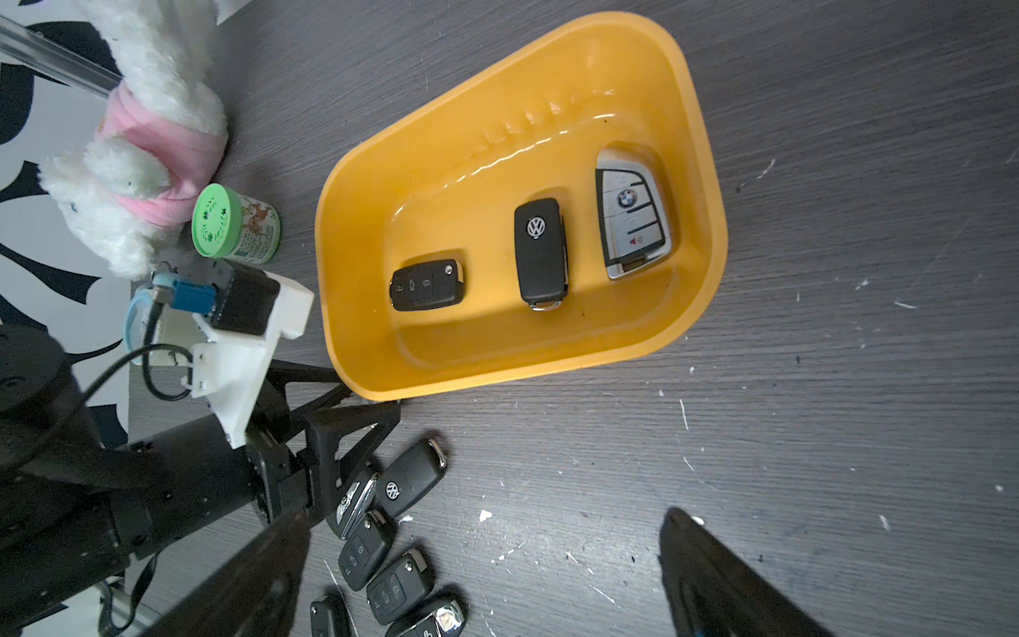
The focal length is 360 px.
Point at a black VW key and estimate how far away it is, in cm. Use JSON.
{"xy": [542, 250], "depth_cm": 23.4}
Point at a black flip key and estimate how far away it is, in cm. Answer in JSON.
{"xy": [428, 284], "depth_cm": 27.1}
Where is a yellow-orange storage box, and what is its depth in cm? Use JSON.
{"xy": [550, 137], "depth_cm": 24.6}
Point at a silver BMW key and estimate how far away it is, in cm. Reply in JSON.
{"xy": [635, 222], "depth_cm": 21.1}
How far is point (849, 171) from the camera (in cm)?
18.2
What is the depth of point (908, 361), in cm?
17.0
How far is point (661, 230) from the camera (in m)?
0.205
